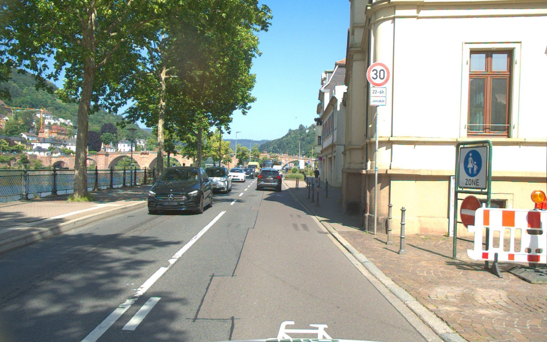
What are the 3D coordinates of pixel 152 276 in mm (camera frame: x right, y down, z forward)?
(-1799, 1477, 6590)

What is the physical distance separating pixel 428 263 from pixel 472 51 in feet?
20.1

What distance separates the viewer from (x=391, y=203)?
10.4 metres

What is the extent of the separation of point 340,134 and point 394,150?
29601 millimetres

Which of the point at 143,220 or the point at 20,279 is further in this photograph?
the point at 143,220

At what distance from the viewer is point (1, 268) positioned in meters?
7.31

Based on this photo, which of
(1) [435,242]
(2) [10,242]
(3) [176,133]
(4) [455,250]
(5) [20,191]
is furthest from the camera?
(3) [176,133]

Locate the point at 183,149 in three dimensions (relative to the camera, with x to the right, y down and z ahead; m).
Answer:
(-14.26, -2.72, 69.17)

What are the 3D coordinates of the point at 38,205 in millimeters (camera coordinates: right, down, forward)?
(-8658, 1268, 16639)

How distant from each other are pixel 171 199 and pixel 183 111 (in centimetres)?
2165

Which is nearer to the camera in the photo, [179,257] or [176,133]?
[179,257]

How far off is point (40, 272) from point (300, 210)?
40.0ft

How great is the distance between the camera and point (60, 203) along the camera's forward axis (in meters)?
17.1

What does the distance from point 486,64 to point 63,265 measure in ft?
34.6

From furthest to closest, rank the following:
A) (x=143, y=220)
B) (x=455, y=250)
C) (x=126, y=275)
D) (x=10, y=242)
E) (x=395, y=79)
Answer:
(x=143, y=220) > (x=395, y=79) > (x=455, y=250) > (x=10, y=242) > (x=126, y=275)

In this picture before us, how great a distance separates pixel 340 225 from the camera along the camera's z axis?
13444 mm

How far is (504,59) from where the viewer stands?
1183cm

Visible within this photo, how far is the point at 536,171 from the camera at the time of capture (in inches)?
445

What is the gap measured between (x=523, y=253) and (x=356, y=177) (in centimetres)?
866

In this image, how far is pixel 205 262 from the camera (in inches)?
299

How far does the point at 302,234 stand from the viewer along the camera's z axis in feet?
37.9

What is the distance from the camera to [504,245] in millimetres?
10248
